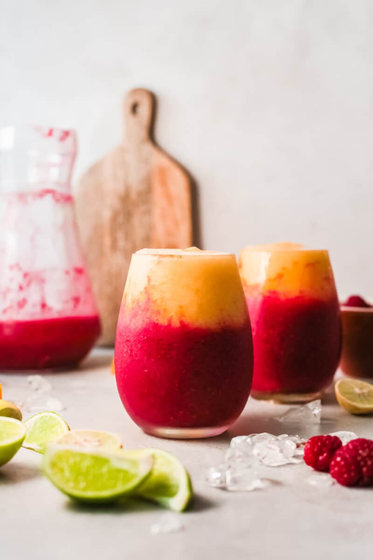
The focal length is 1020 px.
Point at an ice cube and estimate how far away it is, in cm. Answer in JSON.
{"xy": [276, 452], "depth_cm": 60.1}
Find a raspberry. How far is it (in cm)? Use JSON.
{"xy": [321, 451], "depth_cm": 58.3}
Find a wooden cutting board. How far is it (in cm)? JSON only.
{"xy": [129, 207], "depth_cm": 103.5}
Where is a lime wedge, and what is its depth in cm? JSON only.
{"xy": [95, 472], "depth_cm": 52.9}
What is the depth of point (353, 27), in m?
0.984
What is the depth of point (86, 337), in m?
0.894
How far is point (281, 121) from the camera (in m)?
1.014
